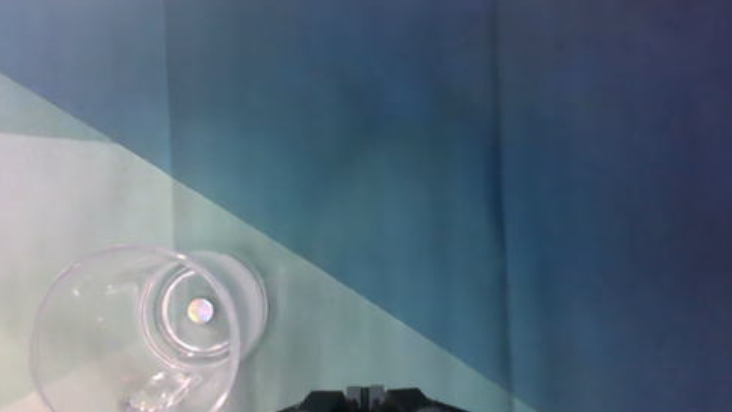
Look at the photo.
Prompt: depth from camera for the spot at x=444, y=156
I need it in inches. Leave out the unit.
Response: 16.3

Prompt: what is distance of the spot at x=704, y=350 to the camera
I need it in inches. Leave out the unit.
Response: 16.1

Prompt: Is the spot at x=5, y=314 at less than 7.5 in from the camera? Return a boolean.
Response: False

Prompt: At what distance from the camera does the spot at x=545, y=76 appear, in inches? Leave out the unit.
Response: 16.3

